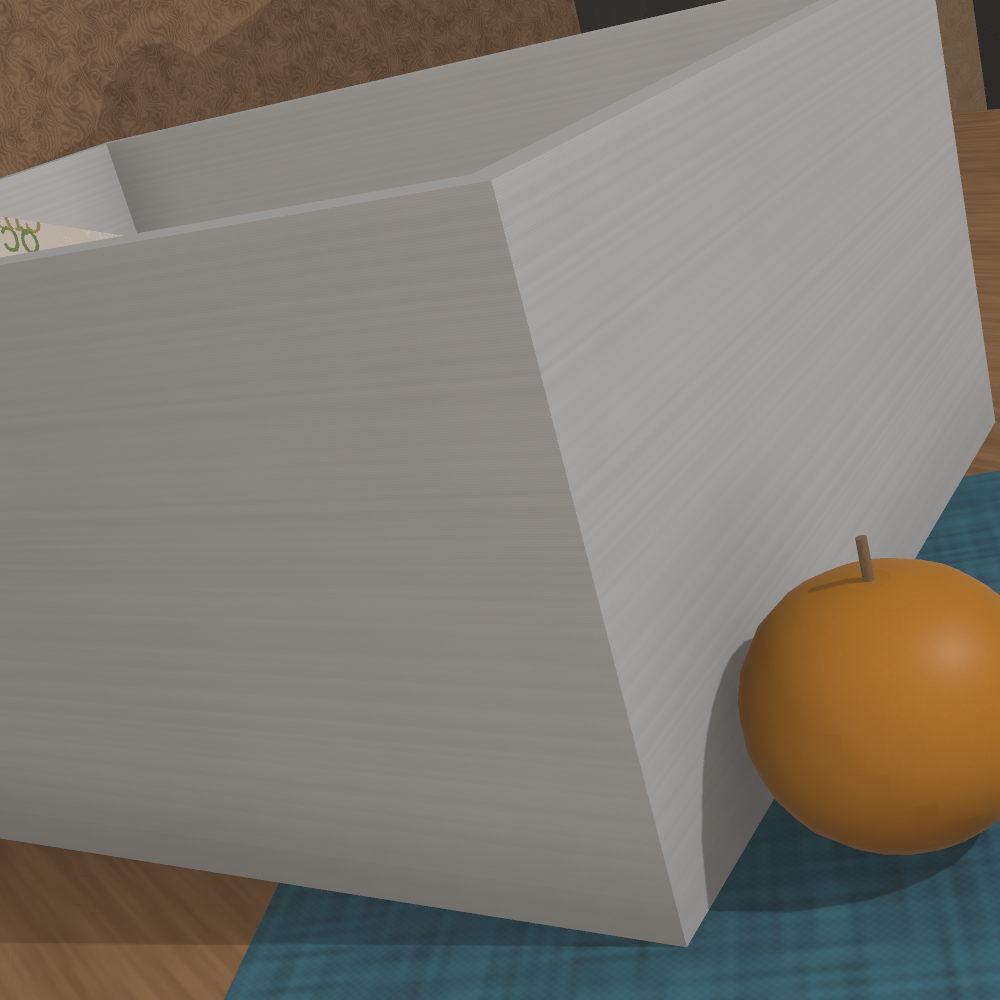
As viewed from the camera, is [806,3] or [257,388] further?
[806,3]

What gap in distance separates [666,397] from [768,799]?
108 millimetres

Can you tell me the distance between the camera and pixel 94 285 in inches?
12.53

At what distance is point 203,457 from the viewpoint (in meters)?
0.33

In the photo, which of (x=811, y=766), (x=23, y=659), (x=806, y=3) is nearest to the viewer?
(x=811, y=766)

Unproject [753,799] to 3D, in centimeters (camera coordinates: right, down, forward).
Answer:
(6.1, 7.2, 34.8)

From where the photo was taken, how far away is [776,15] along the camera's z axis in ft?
1.67

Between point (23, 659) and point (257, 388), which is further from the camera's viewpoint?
point (23, 659)

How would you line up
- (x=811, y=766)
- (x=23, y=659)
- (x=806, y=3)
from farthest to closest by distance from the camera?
1. (x=806, y=3)
2. (x=23, y=659)
3. (x=811, y=766)

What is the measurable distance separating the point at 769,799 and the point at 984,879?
5.9cm

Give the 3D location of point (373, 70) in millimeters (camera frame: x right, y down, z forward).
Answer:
(-102, -347, 1171)

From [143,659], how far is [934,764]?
0.634ft

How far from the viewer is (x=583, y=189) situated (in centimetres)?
28.5

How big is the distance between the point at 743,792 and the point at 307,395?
0.14m

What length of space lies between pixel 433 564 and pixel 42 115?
84.5cm

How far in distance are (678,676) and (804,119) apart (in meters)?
0.16

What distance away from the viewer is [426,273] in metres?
0.27

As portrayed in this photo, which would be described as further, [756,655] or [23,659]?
[23,659]

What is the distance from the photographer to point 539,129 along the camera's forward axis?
57.5 centimetres

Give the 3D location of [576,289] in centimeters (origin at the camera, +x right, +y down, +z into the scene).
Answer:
(1.5, -4.1, 28.2)

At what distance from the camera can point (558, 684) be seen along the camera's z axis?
11.86 inches

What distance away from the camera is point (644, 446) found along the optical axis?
30.5 cm

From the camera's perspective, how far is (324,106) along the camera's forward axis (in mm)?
620
